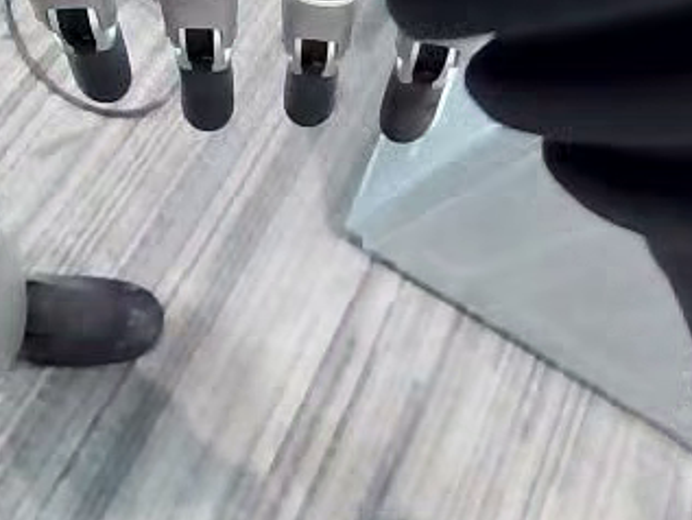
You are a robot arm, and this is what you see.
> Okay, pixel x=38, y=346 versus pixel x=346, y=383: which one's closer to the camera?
Of pixel x=38, y=346 and pixel x=346, y=383, the camera is closer to pixel x=38, y=346.
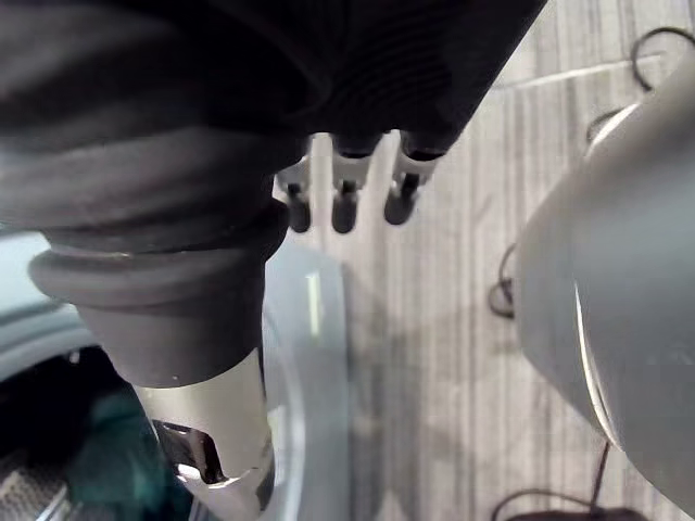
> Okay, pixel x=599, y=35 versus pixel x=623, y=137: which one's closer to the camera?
Of pixel x=599, y=35 and pixel x=623, y=137, the camera is closer to pixel x=623, y=137.
